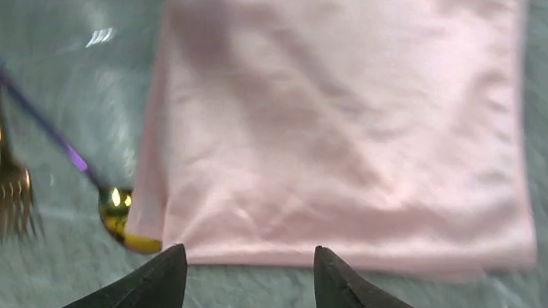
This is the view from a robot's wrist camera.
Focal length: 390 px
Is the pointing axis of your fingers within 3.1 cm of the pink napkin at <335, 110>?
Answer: no
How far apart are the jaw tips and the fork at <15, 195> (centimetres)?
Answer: Looks like 22.9 cm.
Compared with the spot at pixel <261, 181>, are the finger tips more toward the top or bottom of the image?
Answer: The finger tips are nearer the bottom of the image than the spot at pixel <261, 181>.
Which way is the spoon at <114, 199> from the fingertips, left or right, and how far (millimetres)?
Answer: About 105 mm left, I think.
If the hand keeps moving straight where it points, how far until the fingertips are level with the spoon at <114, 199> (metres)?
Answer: The spoon at <114, 199>: 0.107 m.
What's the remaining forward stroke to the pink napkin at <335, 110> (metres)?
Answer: It's 0.156 m.
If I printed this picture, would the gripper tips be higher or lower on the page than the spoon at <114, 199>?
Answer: In the picture, the gripper tips appear lower than the spoon at <114, 199>.
